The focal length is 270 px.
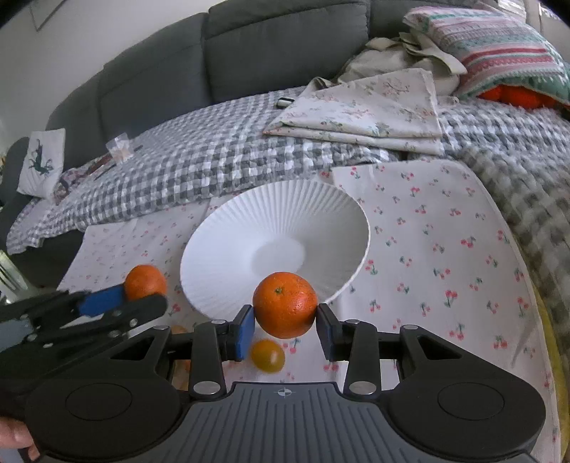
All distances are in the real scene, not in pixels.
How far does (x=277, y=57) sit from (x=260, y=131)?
42.9 centimetres

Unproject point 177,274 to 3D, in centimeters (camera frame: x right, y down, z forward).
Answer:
(-14.7, 3.9, 33.8)

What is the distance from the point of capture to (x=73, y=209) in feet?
1.85

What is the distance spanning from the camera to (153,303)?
0.15m

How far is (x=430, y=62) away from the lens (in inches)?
14.43

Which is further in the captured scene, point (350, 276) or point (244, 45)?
point (244, 45)

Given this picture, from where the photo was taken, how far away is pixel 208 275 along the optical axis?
0.29m

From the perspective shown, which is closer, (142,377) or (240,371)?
(142,377)

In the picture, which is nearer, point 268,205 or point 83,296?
point 83,296

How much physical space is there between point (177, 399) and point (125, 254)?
0.45 m

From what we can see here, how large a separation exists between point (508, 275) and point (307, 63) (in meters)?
0.77

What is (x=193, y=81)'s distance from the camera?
2.572ft

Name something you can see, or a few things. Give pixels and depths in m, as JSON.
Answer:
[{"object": "cherry-print cloth", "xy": [428, 232], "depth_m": 0.265}, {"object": "brighter orange", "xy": [286, 305], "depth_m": 0.129}, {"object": "small yellow-orange fruit", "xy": [268, 355], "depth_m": 0.208}]

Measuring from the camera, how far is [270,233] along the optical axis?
334mm

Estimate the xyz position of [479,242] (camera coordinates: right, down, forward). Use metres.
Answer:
(0.199, -0.004, 0.222)

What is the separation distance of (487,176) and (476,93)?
279mm

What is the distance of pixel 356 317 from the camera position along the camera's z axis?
233 millimetres

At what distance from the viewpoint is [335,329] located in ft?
0.32
